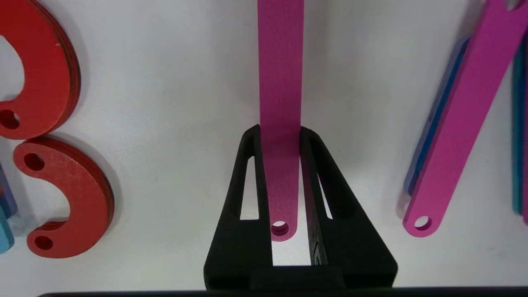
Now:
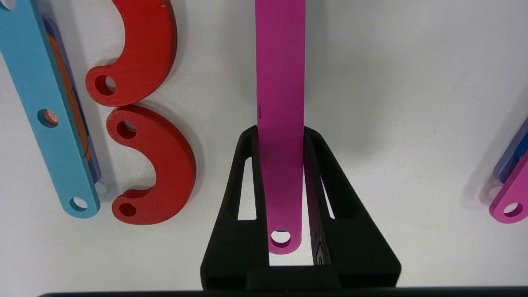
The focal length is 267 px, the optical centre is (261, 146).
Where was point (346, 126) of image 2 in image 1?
hidden
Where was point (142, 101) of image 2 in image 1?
[51, 133]
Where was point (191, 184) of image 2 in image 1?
[106, 213]
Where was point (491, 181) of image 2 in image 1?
[404, 196]
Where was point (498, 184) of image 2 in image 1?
[409, 199]
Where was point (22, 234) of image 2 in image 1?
out of view
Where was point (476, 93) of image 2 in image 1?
[371, 113]
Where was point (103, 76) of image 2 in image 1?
[7, 111]
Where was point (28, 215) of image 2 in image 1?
out of view
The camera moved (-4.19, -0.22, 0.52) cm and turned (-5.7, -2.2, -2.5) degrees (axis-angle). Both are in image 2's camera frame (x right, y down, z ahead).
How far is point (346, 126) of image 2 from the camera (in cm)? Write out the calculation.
In image 1: hidden, so can't triangulate
Estimated depth ≈ 13.8 cm
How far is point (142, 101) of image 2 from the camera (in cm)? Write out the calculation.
In image 1: (51, 133)
Lens distortion: small
With the camera's turn undone = (51, 133) rotated by (5.7, 2.2, 2.5) degrees = (66, 98)
Disparity in x = 66 − 142 = -76 px
Pixels from centre = 66 − 261 = -195 px
Depth = (focal length × move right − pixels from centre × move ahead) / disparity = (267 × (-4.19) − (-195) × 0.52) / (-76) = (-1118.73 − (-101.4)) / (-76) = -1017.33 / (-76) = 13.4 cm
